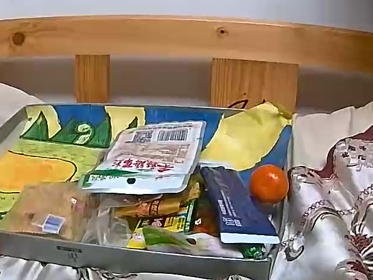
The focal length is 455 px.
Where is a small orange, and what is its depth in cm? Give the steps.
Location: (270, 183)
Edge pixels: (263, 204), (275, 165)
Span in pixels = sqrt((275 - 263)^2 + (204 - 165)^2) = 41 px
Real span: about 3.4 cm
Distance from the camera = focal length * real span / span in pixels = 455 * 3.4 / 41 = 37.7 cm
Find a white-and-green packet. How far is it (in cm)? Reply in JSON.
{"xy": [152, 158], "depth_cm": 43.2}
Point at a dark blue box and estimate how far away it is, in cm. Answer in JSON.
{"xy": [237, 203], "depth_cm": 36.9}
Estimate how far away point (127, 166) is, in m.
0.419
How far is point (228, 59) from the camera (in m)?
0.572
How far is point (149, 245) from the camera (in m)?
0.354
